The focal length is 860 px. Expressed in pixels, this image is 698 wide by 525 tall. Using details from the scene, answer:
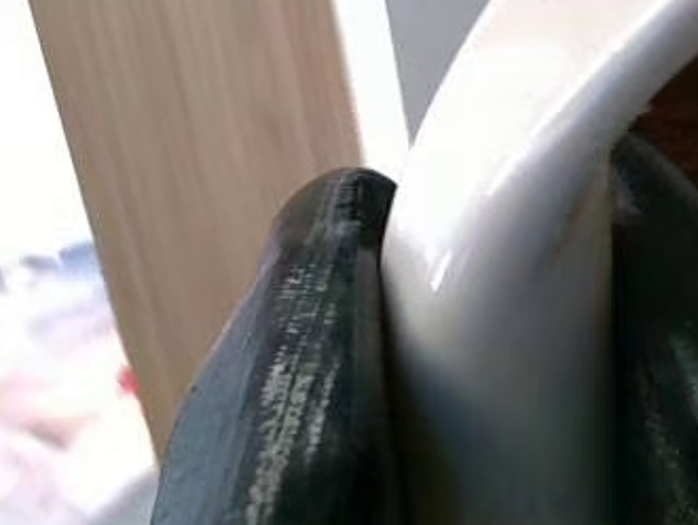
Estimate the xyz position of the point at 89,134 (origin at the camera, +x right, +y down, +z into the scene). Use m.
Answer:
(-0.374, -0.186, 1.232)

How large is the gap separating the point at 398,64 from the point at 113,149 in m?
0.55

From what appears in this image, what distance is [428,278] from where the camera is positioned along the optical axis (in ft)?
0.22

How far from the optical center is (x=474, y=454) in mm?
69

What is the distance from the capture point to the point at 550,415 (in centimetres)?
6.5

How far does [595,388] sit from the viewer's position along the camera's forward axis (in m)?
0.07

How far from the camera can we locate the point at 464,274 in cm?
6.3

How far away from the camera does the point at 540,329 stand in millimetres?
63

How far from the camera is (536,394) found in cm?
6.5

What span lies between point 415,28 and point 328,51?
39.0 centimetres

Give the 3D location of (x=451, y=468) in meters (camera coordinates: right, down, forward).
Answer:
(0.008, 0.016, 0.070)

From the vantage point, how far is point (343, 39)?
121.0 centimetres

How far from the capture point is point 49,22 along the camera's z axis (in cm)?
117.9

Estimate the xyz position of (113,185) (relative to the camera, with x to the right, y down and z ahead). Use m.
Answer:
(-0.346, -0.115, 1.260)
